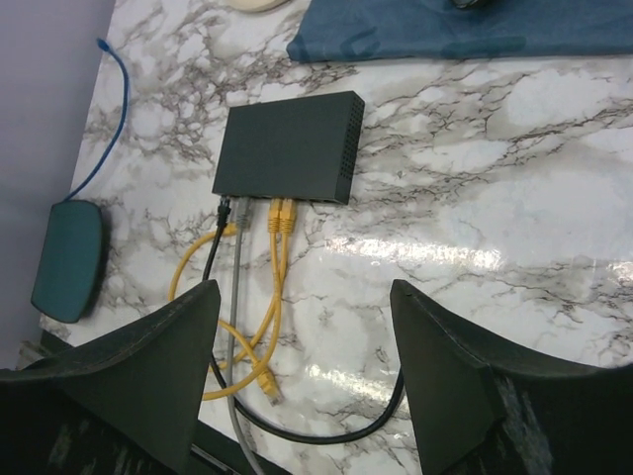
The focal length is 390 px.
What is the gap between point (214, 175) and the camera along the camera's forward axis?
464 mm

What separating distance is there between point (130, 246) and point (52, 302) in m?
0.179

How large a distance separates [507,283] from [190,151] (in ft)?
1.318

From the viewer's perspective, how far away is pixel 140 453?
0.083 m

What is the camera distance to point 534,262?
26.4 centimetres

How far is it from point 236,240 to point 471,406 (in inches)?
13.89

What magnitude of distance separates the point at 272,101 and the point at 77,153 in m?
0.478

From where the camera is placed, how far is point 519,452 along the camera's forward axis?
5.9 centimetres

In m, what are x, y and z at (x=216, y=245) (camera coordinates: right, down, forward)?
(-0.111, 0.007, 0.418)

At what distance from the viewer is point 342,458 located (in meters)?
0.316

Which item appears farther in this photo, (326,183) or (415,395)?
(326,183)

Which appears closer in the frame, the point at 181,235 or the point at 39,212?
the point at 181,235

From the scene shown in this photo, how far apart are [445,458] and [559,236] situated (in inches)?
8.84

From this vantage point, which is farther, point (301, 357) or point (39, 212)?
point (39, 212)

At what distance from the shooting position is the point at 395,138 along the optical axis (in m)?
0.340

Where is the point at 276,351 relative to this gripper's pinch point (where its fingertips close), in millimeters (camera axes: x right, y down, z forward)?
(-35, 88, 223)

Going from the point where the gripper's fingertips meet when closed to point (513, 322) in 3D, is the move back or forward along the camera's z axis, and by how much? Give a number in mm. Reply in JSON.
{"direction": "forward", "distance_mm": 116}

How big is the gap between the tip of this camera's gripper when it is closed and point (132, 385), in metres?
0.078

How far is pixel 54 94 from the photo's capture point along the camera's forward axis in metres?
0.666

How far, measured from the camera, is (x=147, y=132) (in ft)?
1.846

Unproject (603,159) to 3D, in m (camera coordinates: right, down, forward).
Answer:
(0.187, -0.052, 0.252)

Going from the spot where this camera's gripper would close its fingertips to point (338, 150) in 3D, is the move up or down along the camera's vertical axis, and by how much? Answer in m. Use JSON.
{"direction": "up", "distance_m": 0.097}

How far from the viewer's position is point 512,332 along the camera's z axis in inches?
10.41

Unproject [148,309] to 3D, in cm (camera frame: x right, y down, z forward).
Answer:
(-21.7, 8.9, 49.2)

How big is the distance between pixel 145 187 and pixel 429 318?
526mm

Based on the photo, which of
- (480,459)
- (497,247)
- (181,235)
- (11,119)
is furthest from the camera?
(11,119)

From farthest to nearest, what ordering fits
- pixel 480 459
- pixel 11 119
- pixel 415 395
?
pixel 11 119 → pixel 415 395 → pixel 480 459
